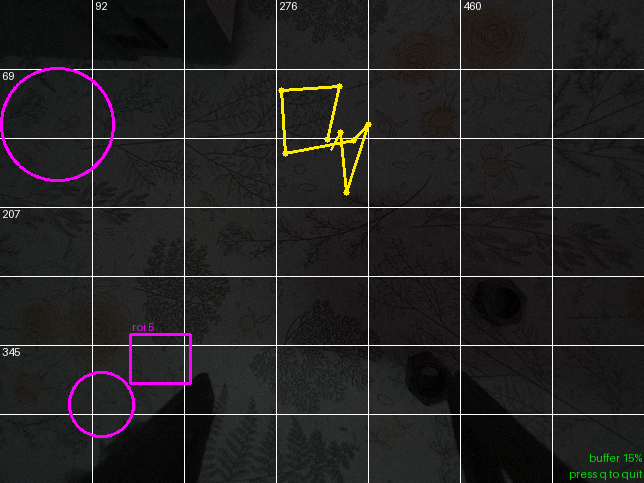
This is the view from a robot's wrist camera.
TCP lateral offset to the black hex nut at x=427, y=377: 53mm to the right
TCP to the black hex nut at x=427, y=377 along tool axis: 36mm
